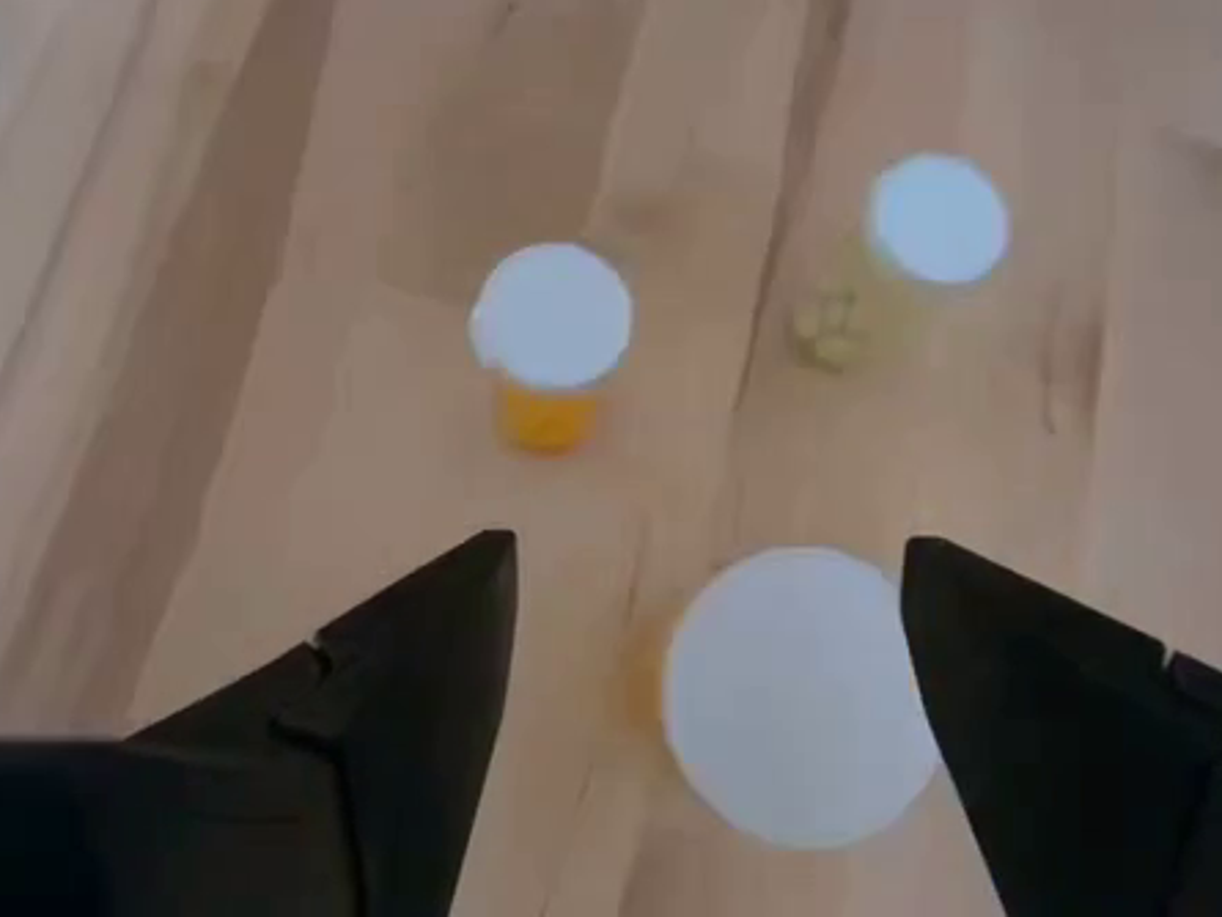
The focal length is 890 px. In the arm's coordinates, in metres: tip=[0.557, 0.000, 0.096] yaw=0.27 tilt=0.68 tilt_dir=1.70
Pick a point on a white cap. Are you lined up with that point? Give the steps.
White cap: at (550, 322)
Going straight down, the gripper lands at: (687, 617)
Offset right in the image ≈ -0.023 m
Offset up in the image ≈ 0.054 m
Image right, in the arm's axes = (cos(yaw), sin(yaw)) = (cos(0.27), sin(0.27)) = (0.964, 0.267)
Image up, in the arm's axes = (-sin(yaw), cos(yaw)) = (-0.267, 0.964)
Move = offset right × image right + offset up × image up = -0.023 × (0.964, 0.267) + 0.054 × (-0.267, 0.964) = (-0.037, 0.046) m
New position = tip + move = (0.557, 0.000) + (-0.037, 0.046) = (0.520, 0.046) m
Length of the move = √((-0.037)² + 0.046²) = 0.059 m
Lined up (within 0.02 m)? 0.059 ≥ 0.02, so no
